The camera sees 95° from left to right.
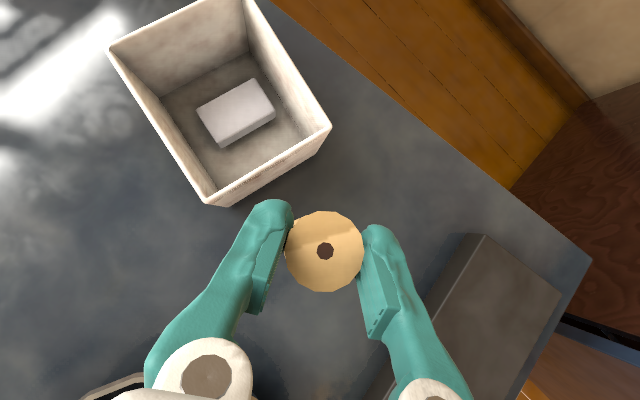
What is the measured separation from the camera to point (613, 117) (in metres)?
0.67

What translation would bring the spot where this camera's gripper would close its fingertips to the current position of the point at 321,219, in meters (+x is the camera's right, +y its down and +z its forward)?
(-0.001, -0.008, -0.013)

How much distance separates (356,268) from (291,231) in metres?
0.03

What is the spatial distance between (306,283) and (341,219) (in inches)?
1.05

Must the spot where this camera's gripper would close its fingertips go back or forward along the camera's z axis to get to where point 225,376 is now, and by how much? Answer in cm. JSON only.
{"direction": "back", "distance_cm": 6.5}

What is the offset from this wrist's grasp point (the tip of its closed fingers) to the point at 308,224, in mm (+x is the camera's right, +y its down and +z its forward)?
(-5, -6, -14)

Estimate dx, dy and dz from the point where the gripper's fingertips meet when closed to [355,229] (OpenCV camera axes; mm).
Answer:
(12, -4, -11)

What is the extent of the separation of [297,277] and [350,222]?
2.8cm

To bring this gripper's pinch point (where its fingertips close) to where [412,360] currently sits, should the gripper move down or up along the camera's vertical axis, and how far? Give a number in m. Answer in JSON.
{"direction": "down", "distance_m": 0.027}

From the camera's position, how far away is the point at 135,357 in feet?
0.70

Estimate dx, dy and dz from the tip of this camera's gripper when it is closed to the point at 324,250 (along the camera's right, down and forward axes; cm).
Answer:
(0.0, 0.4, -1.4)

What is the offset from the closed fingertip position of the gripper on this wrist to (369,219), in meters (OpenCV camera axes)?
(0.040, 0.001, 0.122)

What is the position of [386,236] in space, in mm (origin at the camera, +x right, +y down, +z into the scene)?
(25, 14, 112)

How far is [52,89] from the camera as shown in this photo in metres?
0.21

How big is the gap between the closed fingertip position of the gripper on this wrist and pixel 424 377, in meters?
0.06

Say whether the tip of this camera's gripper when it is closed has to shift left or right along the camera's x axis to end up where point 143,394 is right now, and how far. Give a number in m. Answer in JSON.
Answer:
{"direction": "left", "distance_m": 0.025}

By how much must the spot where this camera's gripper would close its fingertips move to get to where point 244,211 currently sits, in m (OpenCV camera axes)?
(-0.060, -0.006, 0.107)

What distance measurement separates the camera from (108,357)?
0.689 feet

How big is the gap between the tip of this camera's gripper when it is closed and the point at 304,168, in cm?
12.4

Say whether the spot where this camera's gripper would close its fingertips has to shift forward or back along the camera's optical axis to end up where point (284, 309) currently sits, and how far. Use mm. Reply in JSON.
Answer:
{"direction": "forward", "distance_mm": 108}
